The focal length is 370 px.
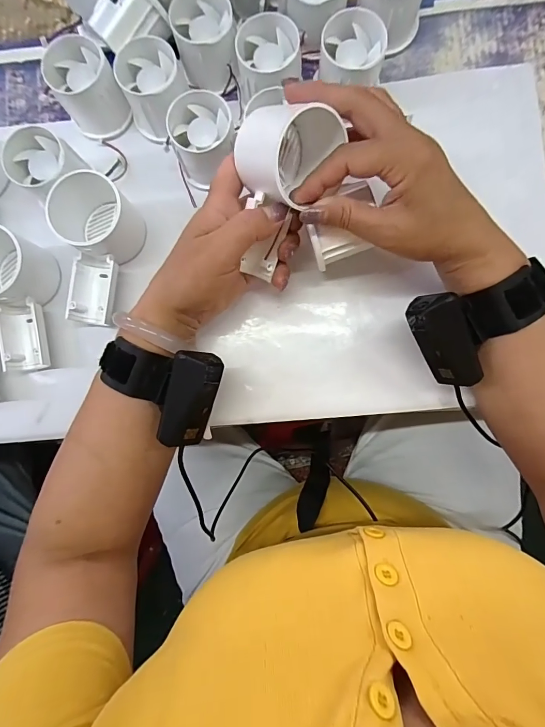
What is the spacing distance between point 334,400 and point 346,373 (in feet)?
0.088

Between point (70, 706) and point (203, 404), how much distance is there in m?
0.170

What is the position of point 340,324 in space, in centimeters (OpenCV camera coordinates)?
(6.0, -3.4, 32.5)

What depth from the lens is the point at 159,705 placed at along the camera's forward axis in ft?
0.557

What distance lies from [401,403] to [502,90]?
28.3 centimetres

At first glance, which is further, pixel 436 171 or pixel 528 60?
pixel 528 60

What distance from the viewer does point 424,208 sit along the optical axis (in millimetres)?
229

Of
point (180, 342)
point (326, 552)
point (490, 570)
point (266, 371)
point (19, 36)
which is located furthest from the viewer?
point (19, 36)

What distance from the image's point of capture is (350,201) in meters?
0.241

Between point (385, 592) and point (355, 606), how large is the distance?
1.8 centimetres

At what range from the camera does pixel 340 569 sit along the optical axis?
0.227 meters

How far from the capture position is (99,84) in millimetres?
299

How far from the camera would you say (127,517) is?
0.939 feet

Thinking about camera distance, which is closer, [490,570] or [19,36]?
[490,570]

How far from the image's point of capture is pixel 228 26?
0.985ft

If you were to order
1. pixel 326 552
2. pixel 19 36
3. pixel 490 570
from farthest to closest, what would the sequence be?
1. pixel 19 36
2. pixel 326 552
3. pixel 490 570

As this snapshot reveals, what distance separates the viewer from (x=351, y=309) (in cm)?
32.5

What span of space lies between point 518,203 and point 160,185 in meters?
0.321

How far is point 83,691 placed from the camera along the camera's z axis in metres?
0.193

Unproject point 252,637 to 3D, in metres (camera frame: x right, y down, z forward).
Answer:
(-0.011, 0.144, 0.195)

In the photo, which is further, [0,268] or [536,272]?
[0,268]

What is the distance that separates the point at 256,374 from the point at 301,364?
3.9 centimetres

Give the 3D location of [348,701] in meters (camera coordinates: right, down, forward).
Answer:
(0.033, 0.149, 0.163)
